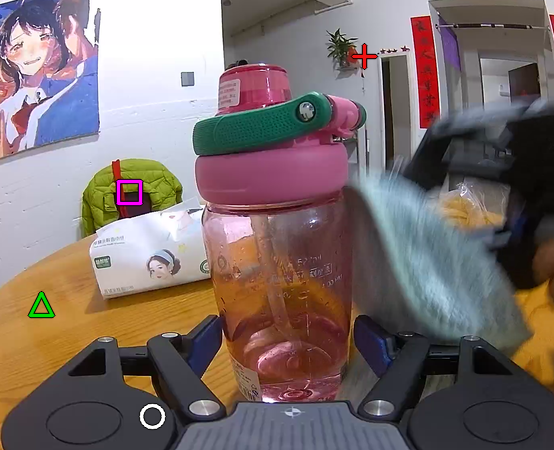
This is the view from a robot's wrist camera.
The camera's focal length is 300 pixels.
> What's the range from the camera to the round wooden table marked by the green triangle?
about 310mm
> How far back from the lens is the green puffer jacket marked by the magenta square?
about 1314mm
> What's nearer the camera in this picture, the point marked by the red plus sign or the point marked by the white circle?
the point marked by the white circle
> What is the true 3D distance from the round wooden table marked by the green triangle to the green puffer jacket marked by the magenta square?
about 1106mm
